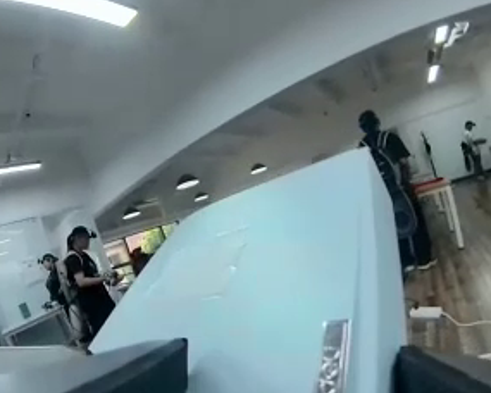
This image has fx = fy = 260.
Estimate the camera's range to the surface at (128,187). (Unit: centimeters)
437cm.
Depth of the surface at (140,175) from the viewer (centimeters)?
412cm.
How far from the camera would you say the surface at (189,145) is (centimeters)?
345cm.
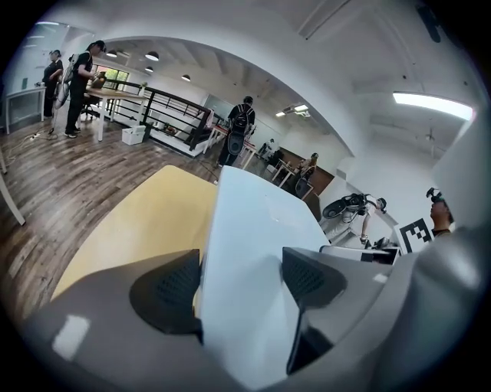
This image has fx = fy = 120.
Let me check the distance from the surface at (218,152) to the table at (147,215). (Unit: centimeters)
375cm.
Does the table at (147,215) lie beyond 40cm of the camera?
No.
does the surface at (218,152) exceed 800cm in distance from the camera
No.
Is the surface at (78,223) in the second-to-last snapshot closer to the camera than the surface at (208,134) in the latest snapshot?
No.
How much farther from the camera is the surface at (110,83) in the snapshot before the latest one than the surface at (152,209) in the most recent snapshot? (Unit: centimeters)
358cm.
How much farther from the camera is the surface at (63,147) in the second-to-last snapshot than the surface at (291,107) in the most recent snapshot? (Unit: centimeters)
70cm.
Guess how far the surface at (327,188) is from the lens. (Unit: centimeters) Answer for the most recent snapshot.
301cm.
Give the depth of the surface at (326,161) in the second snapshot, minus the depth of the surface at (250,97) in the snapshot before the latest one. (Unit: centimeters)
80cm.
